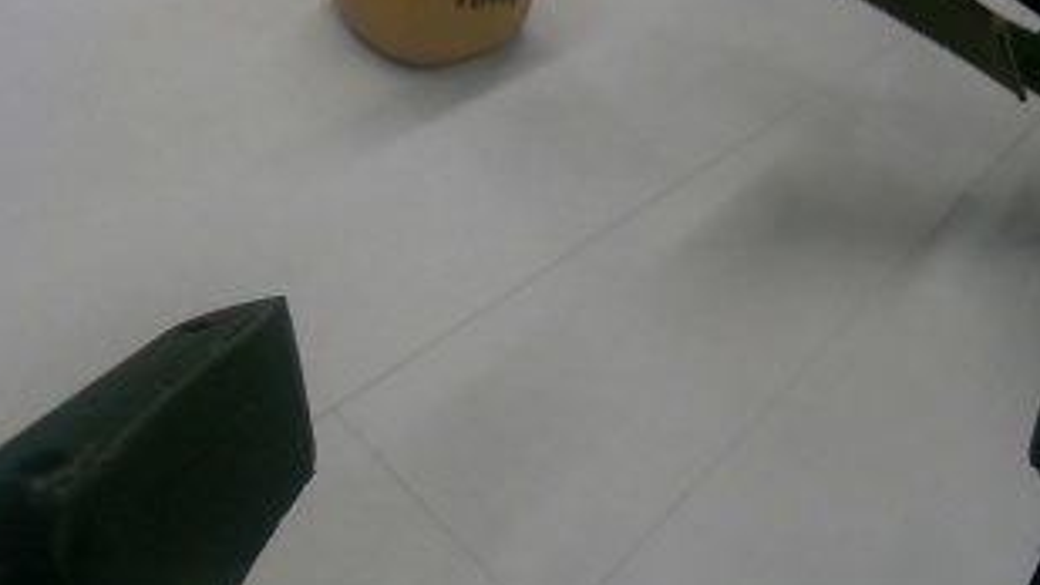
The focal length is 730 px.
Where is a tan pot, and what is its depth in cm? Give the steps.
Location: (429, 25)
Edge pixels: (355, 26), (520, 26)
Size in pixels = 520 - 355 = 165 px
Physical size: about 6.7 cm
Distance = focal length * physical size / size in pixels = 730 * 6.7 / 165 = 29.6 cm
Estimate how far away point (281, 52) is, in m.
0.286
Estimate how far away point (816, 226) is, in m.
0.325
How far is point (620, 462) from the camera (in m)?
0.235
